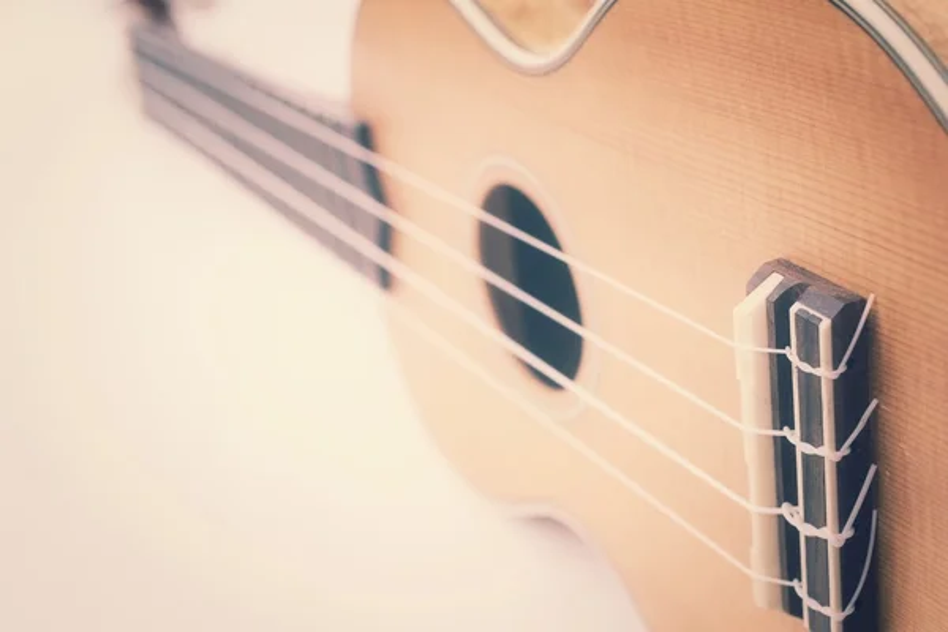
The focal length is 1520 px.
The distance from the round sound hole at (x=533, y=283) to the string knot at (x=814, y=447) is 0.100 m.
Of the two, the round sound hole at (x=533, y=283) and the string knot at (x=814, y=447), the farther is the round sound hole.
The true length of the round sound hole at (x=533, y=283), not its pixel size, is 0.047 m.
